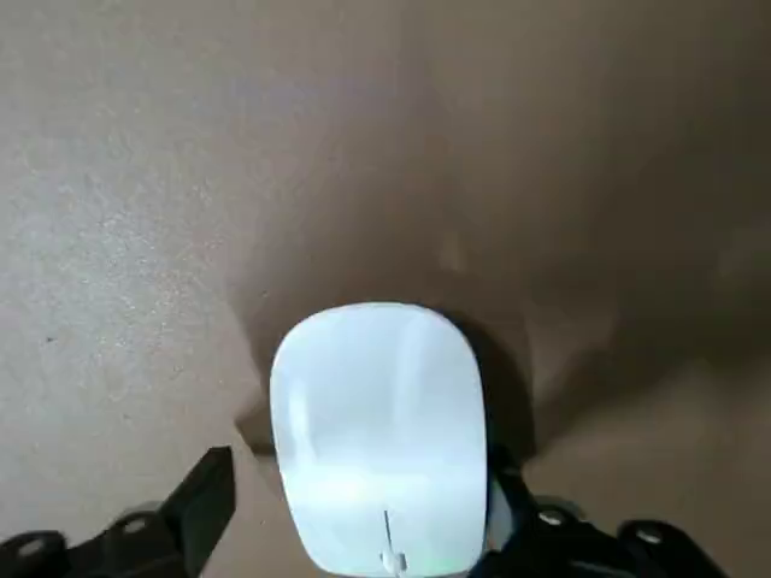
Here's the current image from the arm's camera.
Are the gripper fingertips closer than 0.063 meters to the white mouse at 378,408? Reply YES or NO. YES
